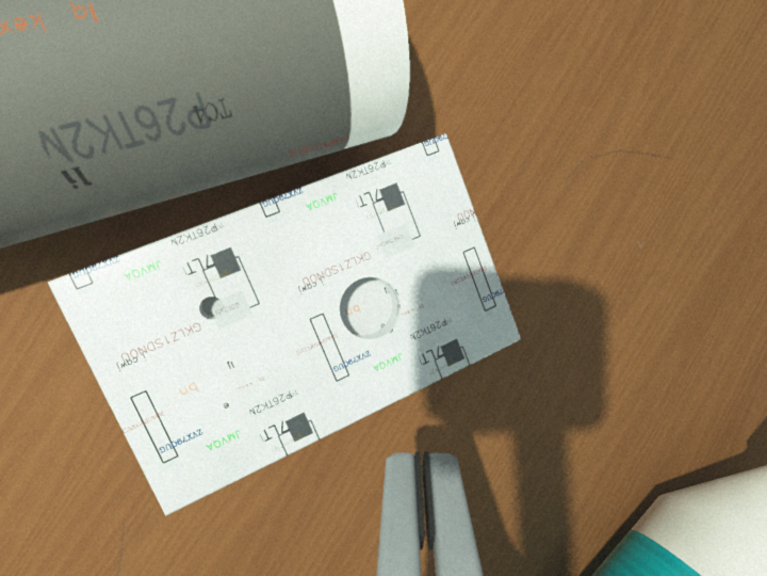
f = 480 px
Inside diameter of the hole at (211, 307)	6 mm
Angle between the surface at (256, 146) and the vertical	26°
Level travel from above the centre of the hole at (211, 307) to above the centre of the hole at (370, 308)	44 mm
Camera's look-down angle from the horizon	75°
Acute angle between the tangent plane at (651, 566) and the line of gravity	1°
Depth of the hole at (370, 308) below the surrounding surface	9 mm
